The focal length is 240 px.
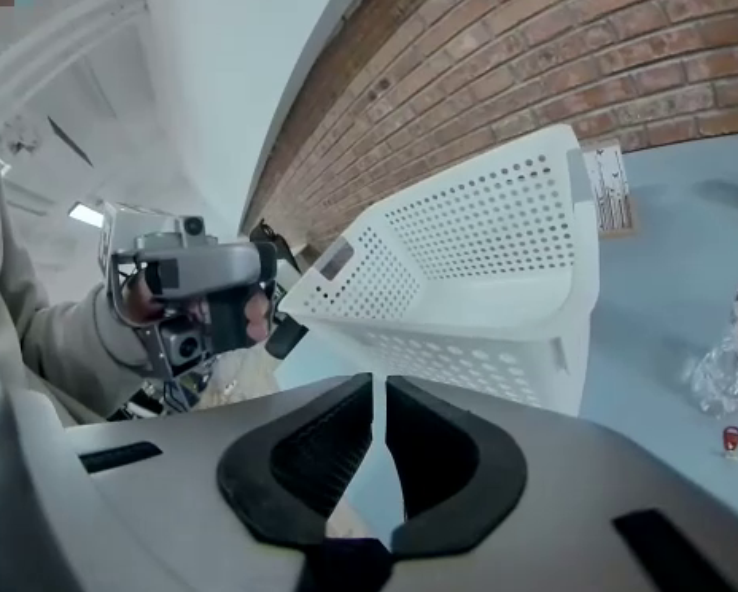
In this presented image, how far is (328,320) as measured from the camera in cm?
22.8

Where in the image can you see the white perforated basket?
(501,309)

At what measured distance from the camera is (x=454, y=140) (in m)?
0.610

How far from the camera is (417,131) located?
65.6cm

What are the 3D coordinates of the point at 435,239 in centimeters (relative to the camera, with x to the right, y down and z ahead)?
(11.6, -9.7, 40.4)

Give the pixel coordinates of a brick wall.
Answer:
[629, 23]

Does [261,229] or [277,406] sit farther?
[261,229]

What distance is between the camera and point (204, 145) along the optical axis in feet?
5.234

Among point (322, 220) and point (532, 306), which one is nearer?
point (532, 306)

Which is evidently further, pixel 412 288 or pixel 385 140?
pixel 385 140

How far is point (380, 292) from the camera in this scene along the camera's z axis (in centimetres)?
45.3

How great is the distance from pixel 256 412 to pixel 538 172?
332mm

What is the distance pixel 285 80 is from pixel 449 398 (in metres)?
0.993

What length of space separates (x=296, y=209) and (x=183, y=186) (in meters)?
3.267

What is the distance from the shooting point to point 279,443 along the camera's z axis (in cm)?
6.4

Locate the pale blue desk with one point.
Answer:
(668, 325)

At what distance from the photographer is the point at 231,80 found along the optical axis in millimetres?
744

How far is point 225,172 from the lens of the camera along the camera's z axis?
1.779 metres

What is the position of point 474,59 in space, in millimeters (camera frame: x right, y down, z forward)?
(260, -560, 381)

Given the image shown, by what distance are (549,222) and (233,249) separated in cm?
34.8
